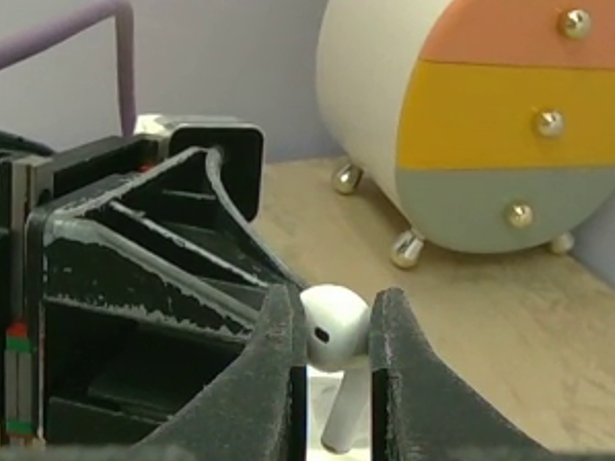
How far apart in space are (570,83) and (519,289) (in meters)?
0.169

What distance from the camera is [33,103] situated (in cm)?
68.3

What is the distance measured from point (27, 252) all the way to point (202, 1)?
1.808ft

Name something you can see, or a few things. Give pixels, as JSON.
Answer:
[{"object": "white earbud", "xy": [336, 324]}]

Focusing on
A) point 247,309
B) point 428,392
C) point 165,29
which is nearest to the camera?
point 428,392

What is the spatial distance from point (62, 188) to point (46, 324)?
36mm

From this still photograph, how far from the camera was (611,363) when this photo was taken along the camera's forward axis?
0.574 metres

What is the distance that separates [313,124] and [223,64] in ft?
0.401

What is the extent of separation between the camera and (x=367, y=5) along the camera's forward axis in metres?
0.614

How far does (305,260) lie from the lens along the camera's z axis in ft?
2.089

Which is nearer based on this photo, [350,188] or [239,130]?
[239,130]

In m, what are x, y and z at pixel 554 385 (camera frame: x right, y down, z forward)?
(0.168, 0.106, 0.544)

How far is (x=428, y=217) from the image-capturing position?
60.7 centimetres

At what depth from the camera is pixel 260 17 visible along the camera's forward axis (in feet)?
2.420

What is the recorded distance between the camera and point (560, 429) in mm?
507

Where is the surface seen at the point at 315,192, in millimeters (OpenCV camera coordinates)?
(8, -35, 737)

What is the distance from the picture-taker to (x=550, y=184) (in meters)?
0.623

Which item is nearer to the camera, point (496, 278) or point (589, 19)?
point (589, 19)
